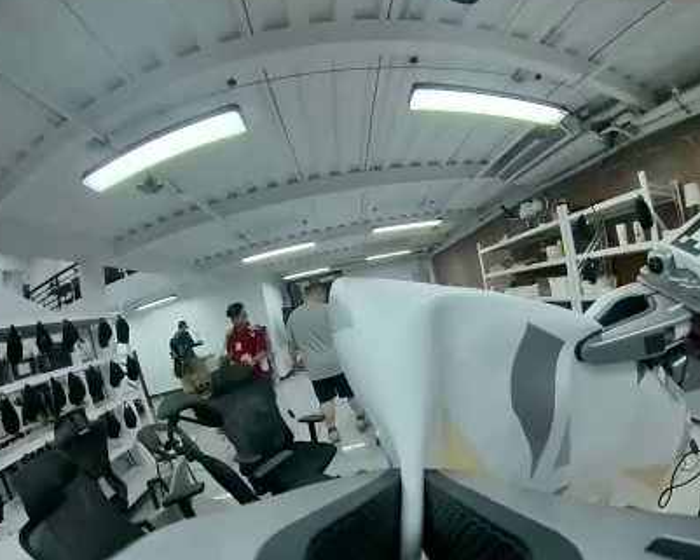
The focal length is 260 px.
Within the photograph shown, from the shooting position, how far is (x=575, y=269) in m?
2.14

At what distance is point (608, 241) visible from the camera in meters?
2.15

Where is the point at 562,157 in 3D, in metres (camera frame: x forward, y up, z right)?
(2.422, 1.588, 2.348)

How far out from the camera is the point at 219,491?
201.1cm

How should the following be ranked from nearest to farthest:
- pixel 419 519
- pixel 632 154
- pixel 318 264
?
pixel 419 519 → pixel 632 154 → pixel 318 264

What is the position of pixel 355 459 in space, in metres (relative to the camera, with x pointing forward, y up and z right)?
(2.087, -1.629, -0.021)

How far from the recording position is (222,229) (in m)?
4.03

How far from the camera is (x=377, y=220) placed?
17.028 ft

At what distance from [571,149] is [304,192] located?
3.06m

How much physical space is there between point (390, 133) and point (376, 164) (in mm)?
618

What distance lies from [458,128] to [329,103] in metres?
1.33

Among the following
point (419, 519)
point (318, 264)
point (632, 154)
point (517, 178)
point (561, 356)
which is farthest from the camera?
point (318, 264)

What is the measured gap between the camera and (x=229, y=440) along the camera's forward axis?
155.5 centimetres

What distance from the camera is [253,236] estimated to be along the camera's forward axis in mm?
4711

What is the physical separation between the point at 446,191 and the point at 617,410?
450.3cm

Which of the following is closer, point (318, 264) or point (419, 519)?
point (419, 519)

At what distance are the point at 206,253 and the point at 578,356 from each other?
5.52m

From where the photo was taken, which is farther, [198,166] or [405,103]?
[198,166]

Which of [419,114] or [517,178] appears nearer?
[419,114]

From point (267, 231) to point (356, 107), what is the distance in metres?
2.94

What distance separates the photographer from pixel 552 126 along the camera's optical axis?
1.95m

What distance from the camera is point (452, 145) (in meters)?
2.83

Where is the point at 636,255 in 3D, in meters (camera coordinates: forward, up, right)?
(1.795, 0.445, 2.897)
